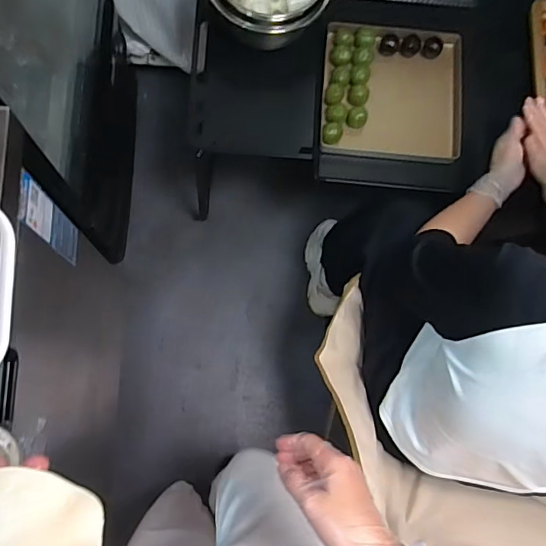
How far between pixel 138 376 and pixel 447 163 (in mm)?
919

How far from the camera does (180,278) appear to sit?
1358 mm

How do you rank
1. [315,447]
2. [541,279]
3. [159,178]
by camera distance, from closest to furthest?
[315,447]
[541,279]
[159,178]

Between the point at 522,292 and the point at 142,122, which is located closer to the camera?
the point at 522,292

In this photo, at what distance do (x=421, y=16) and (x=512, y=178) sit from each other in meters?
0.602

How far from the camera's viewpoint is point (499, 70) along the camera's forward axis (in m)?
1.218

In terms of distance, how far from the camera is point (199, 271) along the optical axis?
138.0 cm

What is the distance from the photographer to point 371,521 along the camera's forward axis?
36.3 centimetres

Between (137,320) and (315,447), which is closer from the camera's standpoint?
(315,447)

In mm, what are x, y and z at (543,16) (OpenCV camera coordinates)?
(617, -581, 1218)

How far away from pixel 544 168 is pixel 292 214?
67.7cm

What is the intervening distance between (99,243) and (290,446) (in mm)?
797

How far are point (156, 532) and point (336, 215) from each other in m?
0.979

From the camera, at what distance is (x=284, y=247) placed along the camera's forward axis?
143.6 cm

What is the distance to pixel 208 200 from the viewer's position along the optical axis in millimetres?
1438

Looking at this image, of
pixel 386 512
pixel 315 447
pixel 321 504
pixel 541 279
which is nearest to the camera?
pixel 321 504

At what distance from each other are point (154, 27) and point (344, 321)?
0.922 m

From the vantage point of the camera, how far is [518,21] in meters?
1.212

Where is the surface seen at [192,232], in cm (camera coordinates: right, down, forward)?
(-24.2, -11.6, 141.7)

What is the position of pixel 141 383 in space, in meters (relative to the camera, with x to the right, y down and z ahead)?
(-0.362, 0.305, 1.247)

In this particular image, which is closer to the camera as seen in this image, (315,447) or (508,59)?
(315,447)

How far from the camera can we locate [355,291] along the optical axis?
3.298 ft

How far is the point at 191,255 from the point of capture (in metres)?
1.393
